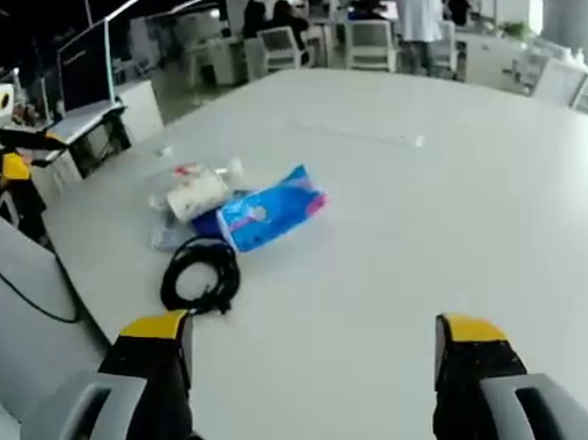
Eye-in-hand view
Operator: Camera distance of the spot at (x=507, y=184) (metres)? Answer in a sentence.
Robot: In this image, the depth of the spot at (x=507, y=184) is roughly 0.39m.
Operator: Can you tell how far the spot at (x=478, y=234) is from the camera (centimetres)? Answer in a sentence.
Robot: The spot at (x=478, y=234) lies at roughly 33cm from the camera.
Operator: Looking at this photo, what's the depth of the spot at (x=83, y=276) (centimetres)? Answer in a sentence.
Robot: The depth of the spot at (x=83, y=276) is 37cm.
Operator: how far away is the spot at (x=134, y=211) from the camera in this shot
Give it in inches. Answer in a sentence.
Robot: The spot at (x=134, y=211) sits 19in from the camera.
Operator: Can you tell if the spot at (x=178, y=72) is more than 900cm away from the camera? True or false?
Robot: False
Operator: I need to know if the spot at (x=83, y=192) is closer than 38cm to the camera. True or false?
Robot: False
